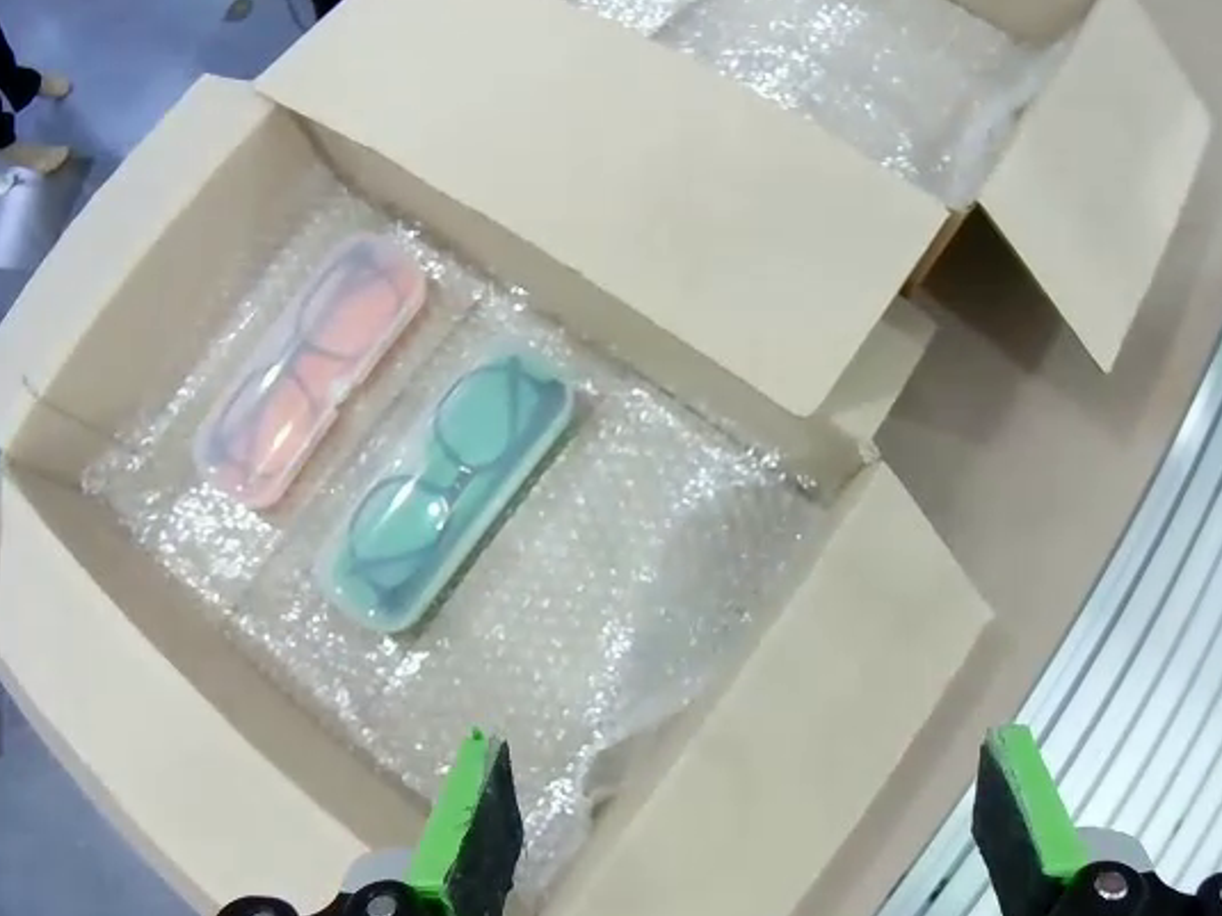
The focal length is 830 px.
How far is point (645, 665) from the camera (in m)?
0.411
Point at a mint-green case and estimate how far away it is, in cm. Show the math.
Location: (501, 419)
Edge pixels: (348, 612), (543, 362)
Span in pixels = √((543 − 348)² + (612 − 362)²) = 317 px
Actual span ≈ 15.9 cm
Distance from the camera = focal length × actual span ÷ span in pixels = 830 × 15.9 ÷ 317 = 41.6 cm
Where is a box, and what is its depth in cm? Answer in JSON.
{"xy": [690, 225], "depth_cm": 35.5}
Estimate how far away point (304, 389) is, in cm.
42.3
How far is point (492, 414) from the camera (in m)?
0.394
